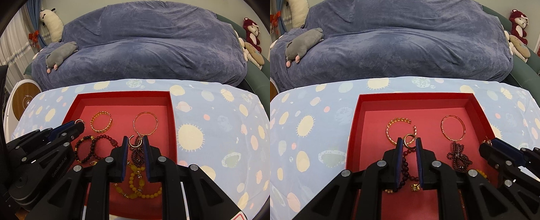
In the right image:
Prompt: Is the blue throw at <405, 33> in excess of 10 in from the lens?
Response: Yep

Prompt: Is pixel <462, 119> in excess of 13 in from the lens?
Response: Nope

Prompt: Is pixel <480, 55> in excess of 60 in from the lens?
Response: Nope

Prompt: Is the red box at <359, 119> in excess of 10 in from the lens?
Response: Nope

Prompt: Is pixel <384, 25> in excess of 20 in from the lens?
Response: Yep

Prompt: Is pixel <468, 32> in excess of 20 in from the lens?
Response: Yep

